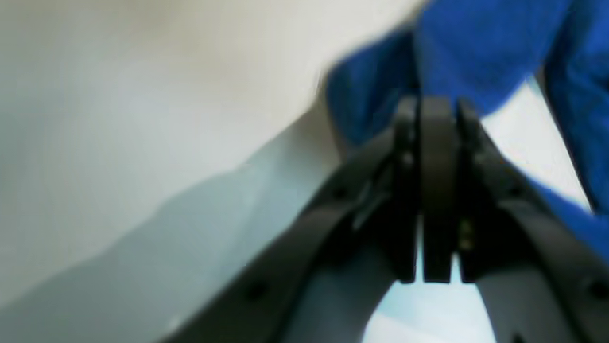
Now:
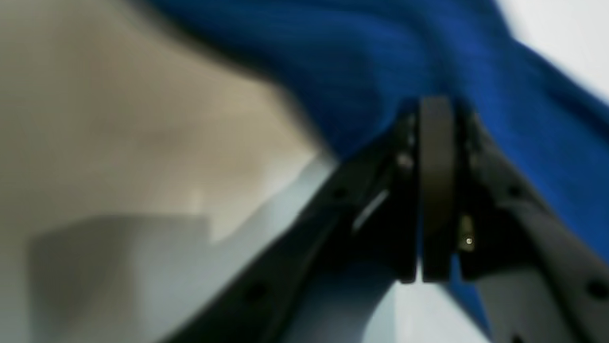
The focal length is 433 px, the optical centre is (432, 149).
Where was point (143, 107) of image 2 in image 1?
[23, 111]
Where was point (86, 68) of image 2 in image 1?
out of view
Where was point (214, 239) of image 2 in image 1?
[86, 220]
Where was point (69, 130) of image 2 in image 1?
out of view
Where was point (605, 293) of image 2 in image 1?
on the gripper
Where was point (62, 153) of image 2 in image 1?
out of view
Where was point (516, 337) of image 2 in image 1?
on the gripper
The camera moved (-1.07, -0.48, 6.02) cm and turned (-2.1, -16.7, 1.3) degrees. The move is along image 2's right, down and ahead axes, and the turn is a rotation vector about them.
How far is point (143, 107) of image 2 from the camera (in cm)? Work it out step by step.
Match in image 1: (23, 111)
Lens distortion: too large to triangulate
Estimated depth ≈ 12.9 cm
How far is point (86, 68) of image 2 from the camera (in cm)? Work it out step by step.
Match in image 1: out of view, so can't triangulate
Estimated depth ≈ 12.7 cm
